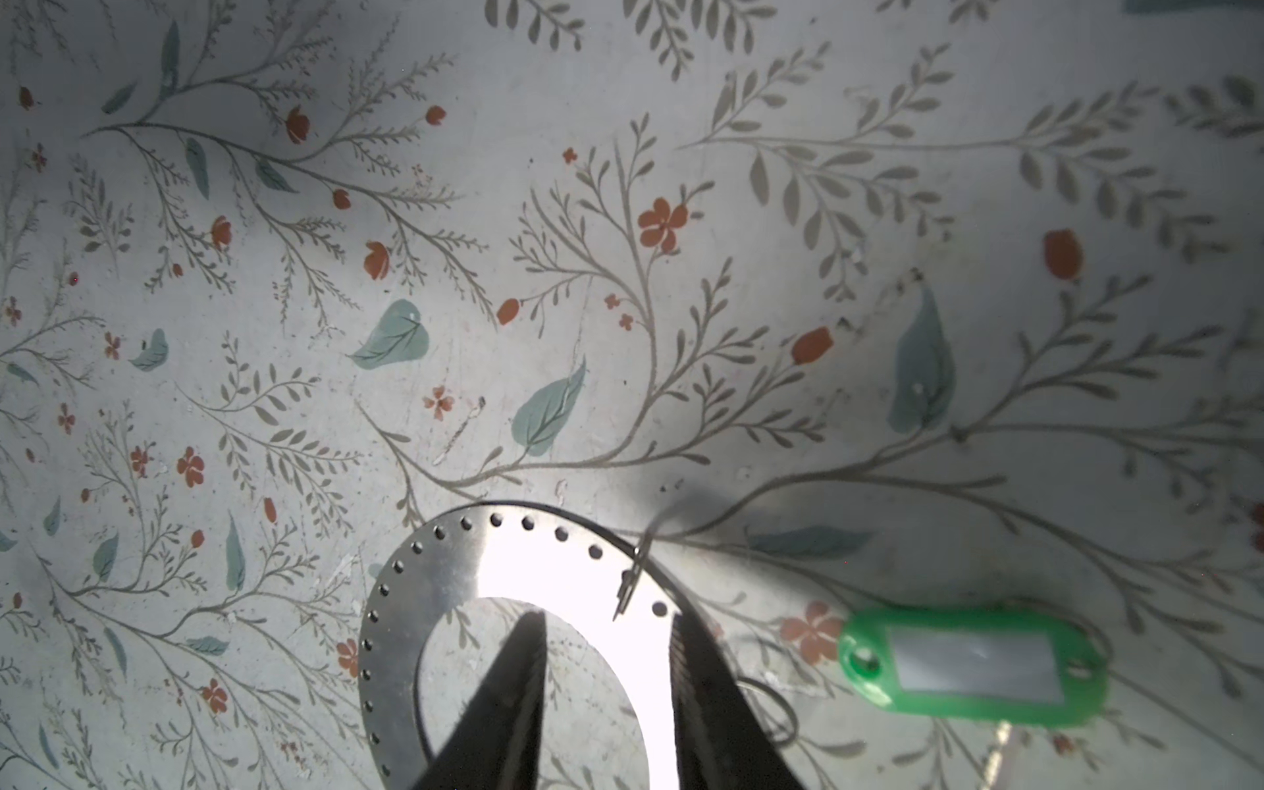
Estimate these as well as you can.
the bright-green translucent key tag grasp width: 0.9in
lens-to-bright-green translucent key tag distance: 3.9in
